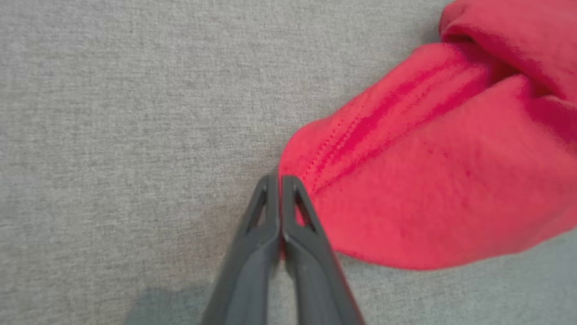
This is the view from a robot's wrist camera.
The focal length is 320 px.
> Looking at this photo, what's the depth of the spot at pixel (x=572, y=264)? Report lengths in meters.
0.188 m
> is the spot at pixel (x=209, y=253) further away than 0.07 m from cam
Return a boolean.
true
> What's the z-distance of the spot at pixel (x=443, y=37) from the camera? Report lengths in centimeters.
17.7 cm
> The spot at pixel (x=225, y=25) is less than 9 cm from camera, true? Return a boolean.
false
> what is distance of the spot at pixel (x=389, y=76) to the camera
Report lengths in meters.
0.155 m
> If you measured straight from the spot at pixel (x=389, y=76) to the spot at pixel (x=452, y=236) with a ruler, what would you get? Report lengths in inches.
3.1 in
